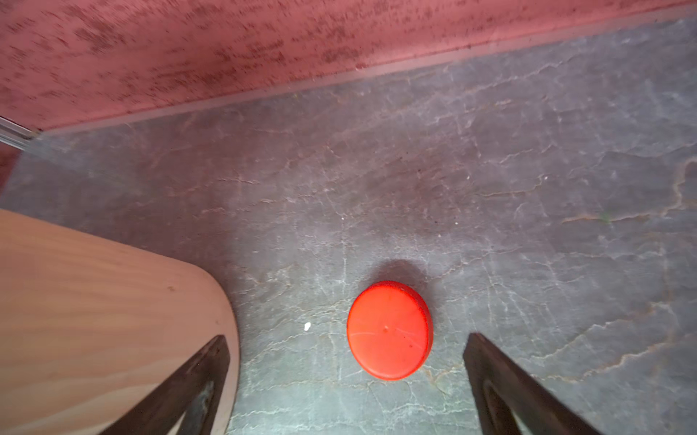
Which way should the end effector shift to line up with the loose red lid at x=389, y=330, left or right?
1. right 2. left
1
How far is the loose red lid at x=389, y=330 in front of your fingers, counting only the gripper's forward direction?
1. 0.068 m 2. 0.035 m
1
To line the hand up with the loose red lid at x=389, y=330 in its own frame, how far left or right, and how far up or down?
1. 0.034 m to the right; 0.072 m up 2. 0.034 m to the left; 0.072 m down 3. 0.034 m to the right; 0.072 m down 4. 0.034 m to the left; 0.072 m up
3
